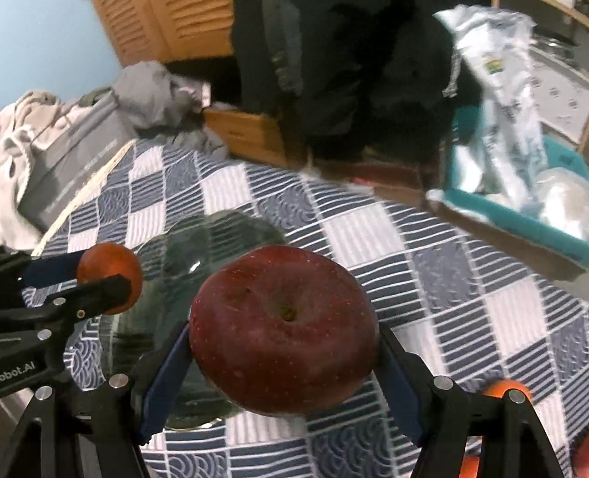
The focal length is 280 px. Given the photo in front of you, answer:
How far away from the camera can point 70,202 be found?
44.4cm

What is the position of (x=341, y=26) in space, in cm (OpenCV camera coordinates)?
(7.6, -33.0, 34.0)

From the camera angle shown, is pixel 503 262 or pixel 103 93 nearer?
pixel 503 262

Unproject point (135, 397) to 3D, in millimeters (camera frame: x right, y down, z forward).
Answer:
(-44, 44, 60)

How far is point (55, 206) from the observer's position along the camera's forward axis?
43.8cm

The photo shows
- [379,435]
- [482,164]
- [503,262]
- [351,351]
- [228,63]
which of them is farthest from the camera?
[228,63]

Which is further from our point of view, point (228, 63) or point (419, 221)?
point (228, 63)

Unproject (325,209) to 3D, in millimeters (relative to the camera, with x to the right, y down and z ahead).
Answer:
(36, -35, 330)

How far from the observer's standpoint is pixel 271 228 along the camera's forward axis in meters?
0.296

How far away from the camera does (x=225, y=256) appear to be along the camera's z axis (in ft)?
1.104

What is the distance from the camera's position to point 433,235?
28.6 cm

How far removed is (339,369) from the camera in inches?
3.11

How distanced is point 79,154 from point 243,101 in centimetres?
39.4

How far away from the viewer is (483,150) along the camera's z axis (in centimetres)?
38.4

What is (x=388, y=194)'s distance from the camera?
0.635m

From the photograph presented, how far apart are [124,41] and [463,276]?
4.018 ft

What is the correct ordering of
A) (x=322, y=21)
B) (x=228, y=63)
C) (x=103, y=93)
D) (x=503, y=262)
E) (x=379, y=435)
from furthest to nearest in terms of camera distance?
(x=228, y=63) → (x=103, y=93) → (x=322, y=21) → (x=503, y=262) → (x=379, y=435)

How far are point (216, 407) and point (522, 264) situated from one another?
36.4 cm

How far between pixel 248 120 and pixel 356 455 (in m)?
0.837

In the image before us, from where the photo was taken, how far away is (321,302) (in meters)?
0.090

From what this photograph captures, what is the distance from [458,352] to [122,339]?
1.241 ft

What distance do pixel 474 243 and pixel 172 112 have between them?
2.663 feet

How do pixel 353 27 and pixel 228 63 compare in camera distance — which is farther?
pixel 228 63
